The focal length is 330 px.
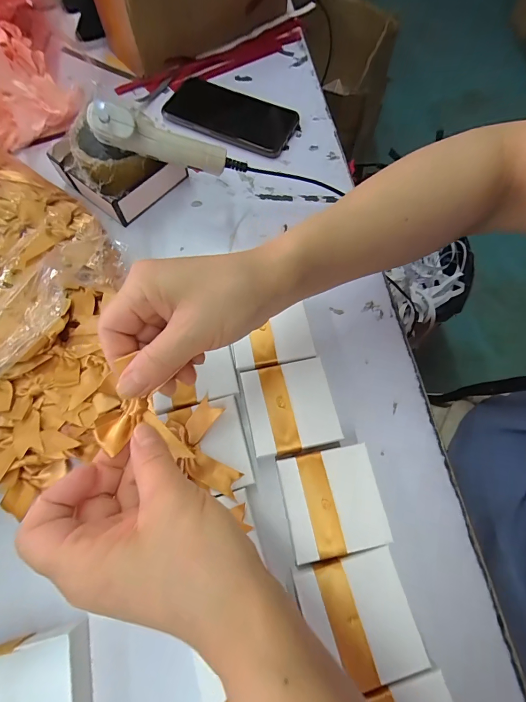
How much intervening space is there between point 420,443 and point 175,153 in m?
0.336

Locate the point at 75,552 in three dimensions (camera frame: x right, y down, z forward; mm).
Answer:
(-77, 83, 135)

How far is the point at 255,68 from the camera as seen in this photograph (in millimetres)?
437

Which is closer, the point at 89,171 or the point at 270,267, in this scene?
the point at 270,267

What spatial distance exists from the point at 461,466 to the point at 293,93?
0.482 meters

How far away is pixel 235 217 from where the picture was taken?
1.195ft

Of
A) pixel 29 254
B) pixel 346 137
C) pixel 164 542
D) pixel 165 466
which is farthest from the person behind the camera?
pixel 346 137

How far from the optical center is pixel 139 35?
39.9 cm

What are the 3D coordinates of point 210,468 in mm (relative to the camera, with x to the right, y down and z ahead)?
(-39, 87, 244)

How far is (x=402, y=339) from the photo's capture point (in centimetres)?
31.6

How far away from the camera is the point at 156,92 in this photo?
42.3 cm

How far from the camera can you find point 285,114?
0.407 meters

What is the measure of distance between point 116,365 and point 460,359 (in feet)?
4.370

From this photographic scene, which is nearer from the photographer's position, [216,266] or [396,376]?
[216,266]

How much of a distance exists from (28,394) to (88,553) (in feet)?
0.590

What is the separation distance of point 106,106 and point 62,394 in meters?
0.230

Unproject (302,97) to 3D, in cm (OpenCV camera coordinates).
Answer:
(5.1, -32.6, 42.3)

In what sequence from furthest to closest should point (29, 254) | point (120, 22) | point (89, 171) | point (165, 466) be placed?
1. point (120, 22)
2. point (89, 171)
3. point (29, 254)
4. point (165, 466)

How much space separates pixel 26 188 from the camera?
0.305 metres

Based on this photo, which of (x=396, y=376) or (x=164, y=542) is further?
(x=396, y=376)

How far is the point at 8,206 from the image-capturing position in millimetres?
293

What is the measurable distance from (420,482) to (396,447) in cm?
3.2

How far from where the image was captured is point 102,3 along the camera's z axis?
0.405 m
